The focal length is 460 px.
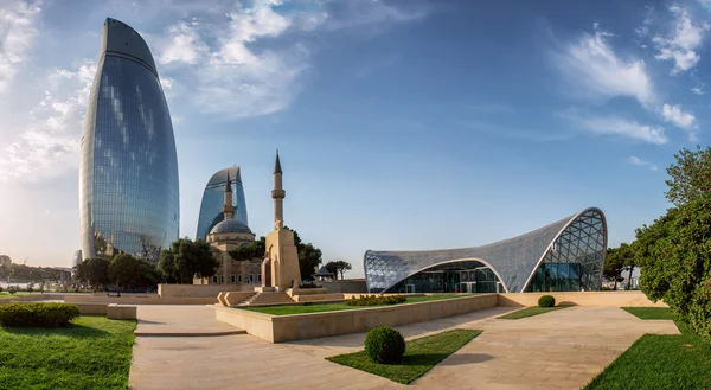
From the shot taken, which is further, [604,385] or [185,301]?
[185,301]

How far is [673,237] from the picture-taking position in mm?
10938

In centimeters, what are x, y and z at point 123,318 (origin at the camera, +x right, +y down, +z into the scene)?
(-1063, 565, 2116)

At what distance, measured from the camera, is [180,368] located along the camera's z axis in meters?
11.8

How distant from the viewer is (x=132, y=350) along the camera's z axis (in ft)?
44.8

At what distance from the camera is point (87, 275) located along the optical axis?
7744 centimetres

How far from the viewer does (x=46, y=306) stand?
14.5 metres

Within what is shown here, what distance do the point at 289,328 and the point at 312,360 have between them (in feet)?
13.1

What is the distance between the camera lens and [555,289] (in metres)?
45.3

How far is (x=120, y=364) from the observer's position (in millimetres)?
11297

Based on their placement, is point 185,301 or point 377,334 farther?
point 185,301

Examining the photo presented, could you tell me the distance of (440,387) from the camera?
9.70 meters

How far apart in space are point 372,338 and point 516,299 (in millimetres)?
24649

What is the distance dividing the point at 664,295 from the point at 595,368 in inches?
117

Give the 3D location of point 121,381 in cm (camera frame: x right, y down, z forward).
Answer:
(-502, 399, 989)

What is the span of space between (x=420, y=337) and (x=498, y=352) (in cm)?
402

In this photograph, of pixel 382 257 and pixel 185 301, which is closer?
pixel 185 301

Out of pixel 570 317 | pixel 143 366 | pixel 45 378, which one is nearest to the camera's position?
pixel 45 378

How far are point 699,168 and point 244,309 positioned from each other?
22562 millimetres

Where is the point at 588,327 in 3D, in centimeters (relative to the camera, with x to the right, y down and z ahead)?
(920, 525, 1823)

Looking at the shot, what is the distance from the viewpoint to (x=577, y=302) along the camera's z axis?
31.7 metres

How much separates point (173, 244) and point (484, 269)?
139 feet

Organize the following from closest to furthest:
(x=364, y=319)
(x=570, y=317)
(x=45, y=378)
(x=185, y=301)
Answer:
(x=45, y=378) → (x=364, y=319) → (x=570, y=317) → (x=185, y=301)
